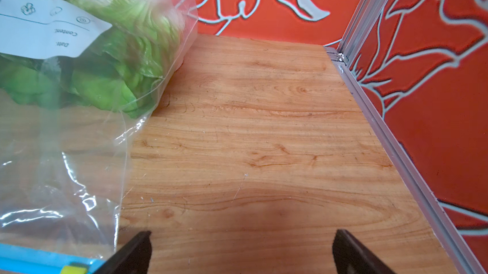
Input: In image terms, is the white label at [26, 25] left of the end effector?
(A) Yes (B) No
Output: (A)
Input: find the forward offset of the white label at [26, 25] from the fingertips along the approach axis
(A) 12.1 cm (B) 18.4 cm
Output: (A)
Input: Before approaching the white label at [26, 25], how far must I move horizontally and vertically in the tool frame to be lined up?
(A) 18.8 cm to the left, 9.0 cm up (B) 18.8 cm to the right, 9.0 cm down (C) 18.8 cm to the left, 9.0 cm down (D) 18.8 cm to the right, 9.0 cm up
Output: (A)
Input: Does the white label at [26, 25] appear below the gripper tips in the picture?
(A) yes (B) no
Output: (B)
